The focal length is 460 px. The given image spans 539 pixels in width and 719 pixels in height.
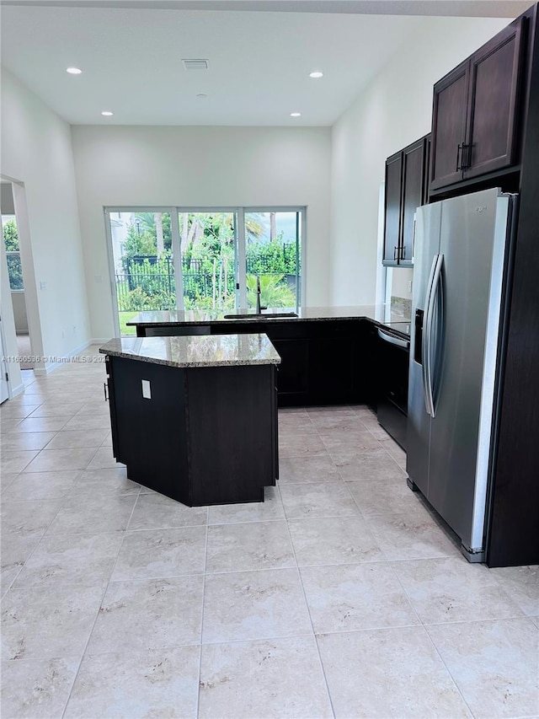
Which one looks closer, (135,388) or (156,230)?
(135,388)

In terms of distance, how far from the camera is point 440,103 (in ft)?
8.36

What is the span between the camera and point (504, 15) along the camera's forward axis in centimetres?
228

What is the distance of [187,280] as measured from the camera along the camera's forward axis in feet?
25.1

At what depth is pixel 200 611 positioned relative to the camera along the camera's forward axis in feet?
6.09

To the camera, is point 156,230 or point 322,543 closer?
point 322,543

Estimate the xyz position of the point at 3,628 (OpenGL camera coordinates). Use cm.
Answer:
(-102, -103, -178)

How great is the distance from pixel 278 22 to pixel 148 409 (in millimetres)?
3418

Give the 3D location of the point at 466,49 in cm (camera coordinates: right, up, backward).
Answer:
(142, 223, -333)

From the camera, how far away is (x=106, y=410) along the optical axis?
445cm

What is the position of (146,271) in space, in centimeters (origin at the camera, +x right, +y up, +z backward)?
(-203, 144, -761)

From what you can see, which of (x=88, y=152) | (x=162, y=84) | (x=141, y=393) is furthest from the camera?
(x=88, y=152)

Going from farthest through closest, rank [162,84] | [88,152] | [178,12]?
[88,152] → [162,84] → [178,12]

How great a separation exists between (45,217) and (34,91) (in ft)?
4.72

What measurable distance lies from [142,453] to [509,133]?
8.27ft

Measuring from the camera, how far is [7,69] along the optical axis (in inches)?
189

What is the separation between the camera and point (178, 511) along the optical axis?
2.63 m

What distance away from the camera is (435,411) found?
7.77 ft

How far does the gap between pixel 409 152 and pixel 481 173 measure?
1.64 metres

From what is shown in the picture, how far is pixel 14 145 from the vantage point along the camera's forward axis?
16.5ft

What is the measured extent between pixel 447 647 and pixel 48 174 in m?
6.61

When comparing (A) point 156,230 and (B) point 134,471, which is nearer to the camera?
(B) point 134,471

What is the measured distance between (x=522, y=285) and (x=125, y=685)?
2.09 metres
